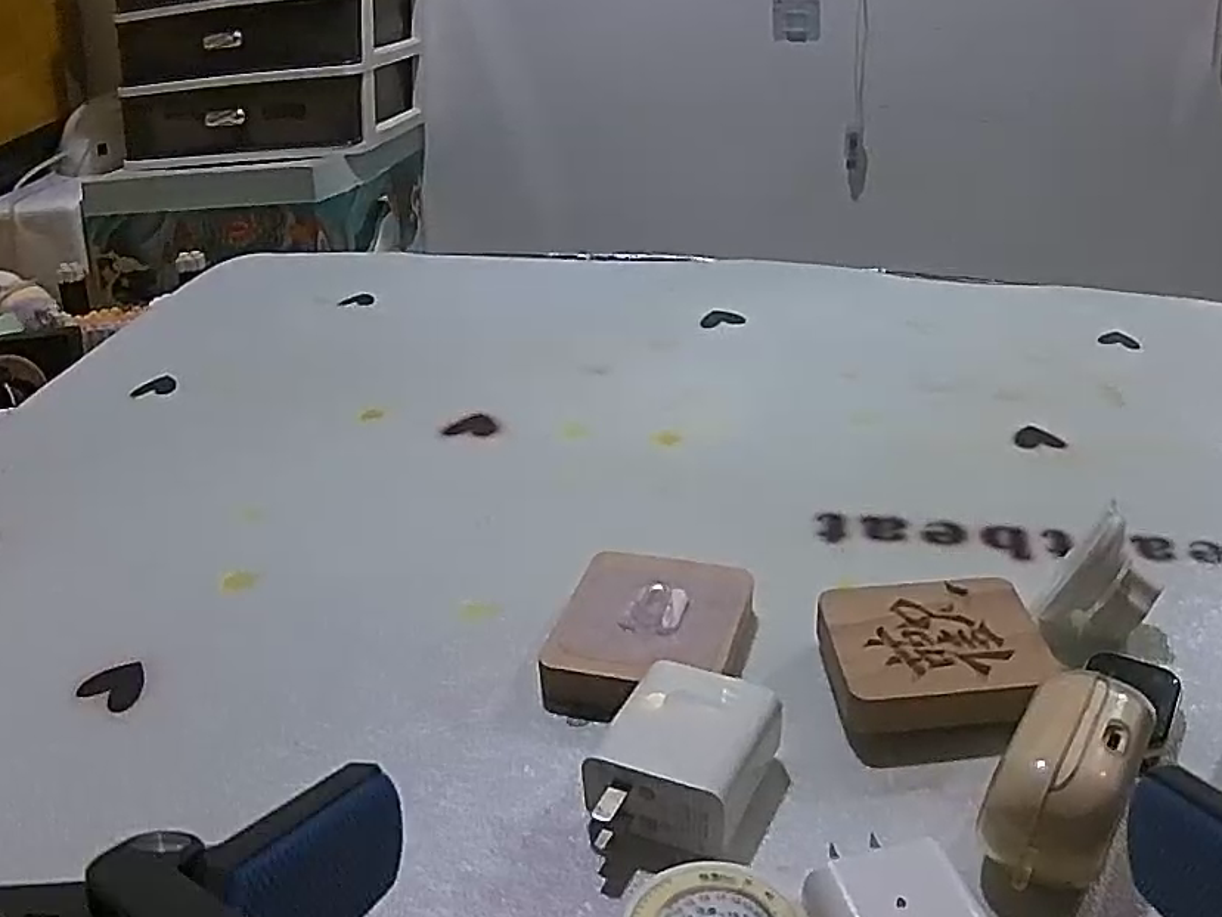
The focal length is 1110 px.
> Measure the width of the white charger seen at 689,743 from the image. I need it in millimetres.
Just about 49 millimetres.
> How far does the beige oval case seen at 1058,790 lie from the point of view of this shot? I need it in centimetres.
About 28.6 centimetres from the camera.
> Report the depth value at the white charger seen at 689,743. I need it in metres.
0.316 metres.
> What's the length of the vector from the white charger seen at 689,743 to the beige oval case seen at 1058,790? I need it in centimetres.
Approximately 10.6 centimetres.
